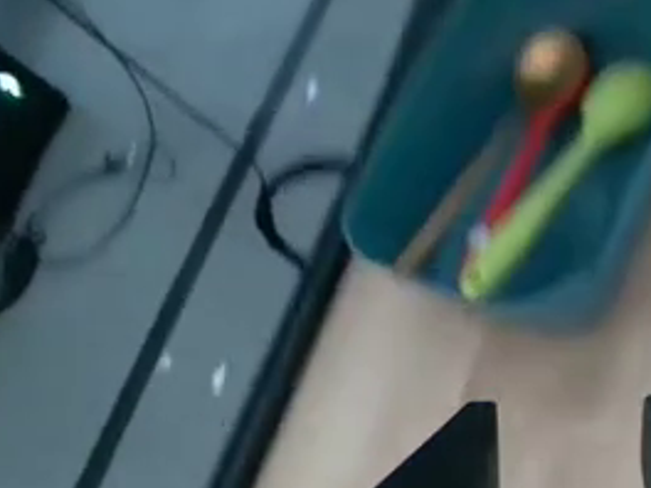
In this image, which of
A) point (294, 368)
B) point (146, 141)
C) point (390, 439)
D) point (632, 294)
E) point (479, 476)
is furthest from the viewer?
point (146, 141)

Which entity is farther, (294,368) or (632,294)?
(294,368)

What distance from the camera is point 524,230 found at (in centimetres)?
38.3

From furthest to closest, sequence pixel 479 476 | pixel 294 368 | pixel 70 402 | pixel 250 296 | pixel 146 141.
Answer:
1. pixel 146 141
2. pixel 70 402
3. pixel 250 296
4. pixel 294 368
5. pixel 479 476

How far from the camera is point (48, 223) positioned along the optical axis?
2.344 metres

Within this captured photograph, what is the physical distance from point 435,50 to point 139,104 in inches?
78.18

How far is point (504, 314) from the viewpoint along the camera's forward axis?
0.367 m

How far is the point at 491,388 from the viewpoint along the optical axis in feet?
1.404

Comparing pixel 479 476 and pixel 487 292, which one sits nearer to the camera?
pixel 479 476

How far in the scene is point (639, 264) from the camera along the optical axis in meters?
0.409

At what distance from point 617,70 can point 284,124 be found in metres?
1.562

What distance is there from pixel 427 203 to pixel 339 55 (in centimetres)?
158.2

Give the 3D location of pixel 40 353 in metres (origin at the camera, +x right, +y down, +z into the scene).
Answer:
(-0.677, 0.273, 2.113)

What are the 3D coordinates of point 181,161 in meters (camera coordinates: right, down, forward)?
(-0.347, -0.205, 2.142)

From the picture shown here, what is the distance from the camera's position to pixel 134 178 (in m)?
2.214

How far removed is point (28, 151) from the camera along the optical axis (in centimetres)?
248.7

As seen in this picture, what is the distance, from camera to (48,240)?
230.9 centimetres

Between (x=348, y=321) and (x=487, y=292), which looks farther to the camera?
(x=348, y=321)

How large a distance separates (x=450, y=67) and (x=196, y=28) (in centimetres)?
201.2

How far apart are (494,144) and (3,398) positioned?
1.912 meters

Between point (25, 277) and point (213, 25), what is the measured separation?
839 mm

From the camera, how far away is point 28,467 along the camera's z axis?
6.433 feet

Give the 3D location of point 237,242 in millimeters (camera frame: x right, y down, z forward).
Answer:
(-186, -1, 1896)
